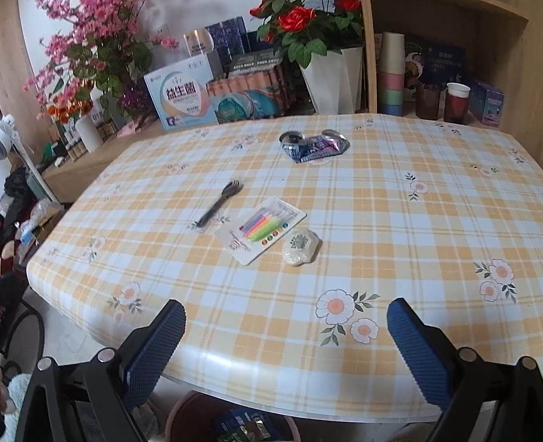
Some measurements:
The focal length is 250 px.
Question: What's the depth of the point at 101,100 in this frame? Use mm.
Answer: 937 mm

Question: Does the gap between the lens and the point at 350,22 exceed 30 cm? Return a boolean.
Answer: true

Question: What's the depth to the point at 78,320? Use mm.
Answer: 299 mm

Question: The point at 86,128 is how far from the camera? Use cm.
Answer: 97.8 cm

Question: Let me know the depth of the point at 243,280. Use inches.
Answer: 11.2 in

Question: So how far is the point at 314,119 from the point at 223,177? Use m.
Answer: 0.278 m

